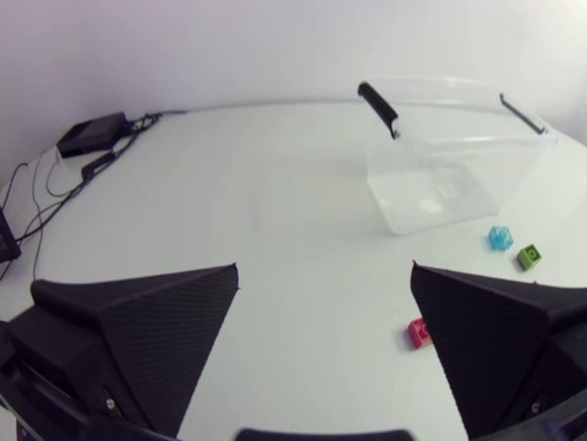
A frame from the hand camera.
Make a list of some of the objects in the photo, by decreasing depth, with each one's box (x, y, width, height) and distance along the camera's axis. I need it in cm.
1. green toy block: [517, 245, 25, 26]; 33.4 cm
2. red toy block: [407, 318, 25, 31]; 26.9 cm
3. clear plastic box: [358, 78, 198, 156]; 26.1 cm

